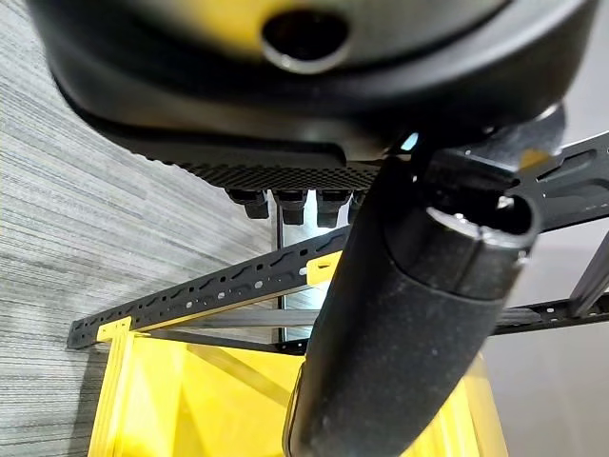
The distance from the camera to the spot at (576, 21) is 0.037 metres.
The spot at (195, 206) has a depth from the camera of 0.762 metres.
The estimated depth of the spot at (455, 289) from the camera is 0.055 metres.
The spot at (101, 316) and the spot at (195, 206) sit about 0.377 metres from each other.
The range from the camera to the spot at (55, 152) is 0.534 metres.
